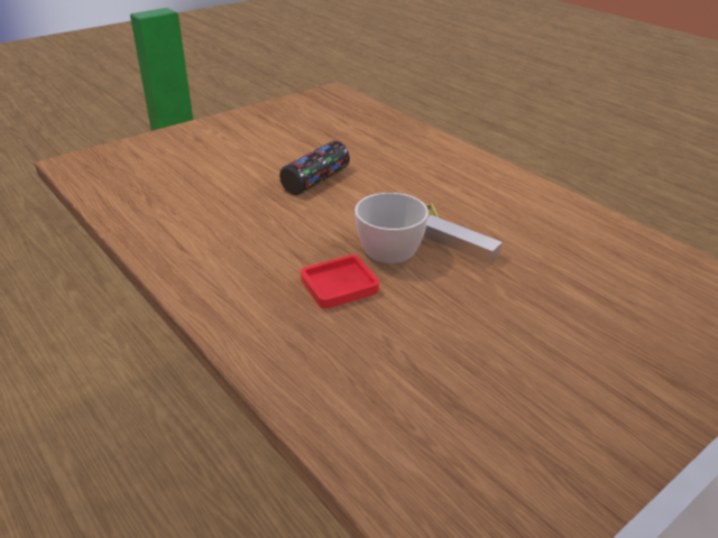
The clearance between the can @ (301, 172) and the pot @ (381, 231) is 15.1 cm.
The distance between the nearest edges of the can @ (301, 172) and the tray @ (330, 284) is 20.3 cm.
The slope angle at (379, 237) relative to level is 85°.
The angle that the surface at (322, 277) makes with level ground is 1°.
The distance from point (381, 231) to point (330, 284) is 10.2 cm.
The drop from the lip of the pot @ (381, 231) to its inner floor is 5.9 cm.
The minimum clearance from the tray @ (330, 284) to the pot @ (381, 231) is 1.9 cm.
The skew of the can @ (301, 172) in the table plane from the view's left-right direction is 53°.
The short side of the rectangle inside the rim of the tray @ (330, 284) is 6.8 cm.
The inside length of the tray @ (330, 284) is 7.7 cm.
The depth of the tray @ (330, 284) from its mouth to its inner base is 0.9 cm.
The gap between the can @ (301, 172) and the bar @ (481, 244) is 21.4 cm.
